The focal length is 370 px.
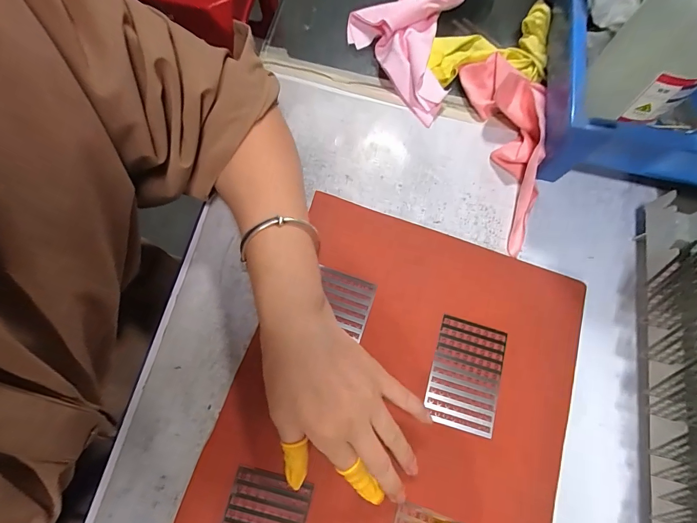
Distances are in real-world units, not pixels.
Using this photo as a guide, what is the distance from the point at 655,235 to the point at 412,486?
30.4cm

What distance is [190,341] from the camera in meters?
0.302

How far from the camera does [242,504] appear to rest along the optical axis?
0.265 meters

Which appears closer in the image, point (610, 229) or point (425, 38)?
point (610, 229)

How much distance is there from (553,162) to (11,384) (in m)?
0.419

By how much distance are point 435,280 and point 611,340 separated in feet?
0.547

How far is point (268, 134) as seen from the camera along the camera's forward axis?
282 mm

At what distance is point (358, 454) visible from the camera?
0.801 feet

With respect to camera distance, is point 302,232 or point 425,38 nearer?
point 302,232

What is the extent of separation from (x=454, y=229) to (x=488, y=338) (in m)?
0.103

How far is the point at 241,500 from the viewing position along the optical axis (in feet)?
0.871

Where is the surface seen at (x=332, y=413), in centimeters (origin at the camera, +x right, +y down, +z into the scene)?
(-1.0, 9.5, 23.1)

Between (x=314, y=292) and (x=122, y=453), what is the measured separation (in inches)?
7.38

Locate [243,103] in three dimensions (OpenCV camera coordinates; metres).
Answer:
(-0.077, -0.115, 0.270)

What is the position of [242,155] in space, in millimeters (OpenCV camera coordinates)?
(-78, -77, 271)

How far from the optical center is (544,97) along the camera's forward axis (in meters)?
0.376

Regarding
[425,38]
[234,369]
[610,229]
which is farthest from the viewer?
[425,38]

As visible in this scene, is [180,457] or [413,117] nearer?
[180,457]

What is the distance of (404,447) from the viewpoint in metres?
0.269

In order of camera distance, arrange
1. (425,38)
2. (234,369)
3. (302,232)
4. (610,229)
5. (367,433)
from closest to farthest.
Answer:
(367,433) < (302,232) < (234,369) < (610,229) < (425,38)

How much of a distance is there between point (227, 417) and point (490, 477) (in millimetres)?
207

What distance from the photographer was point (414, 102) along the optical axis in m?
0.389

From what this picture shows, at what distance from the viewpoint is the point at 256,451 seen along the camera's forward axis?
0.903ft
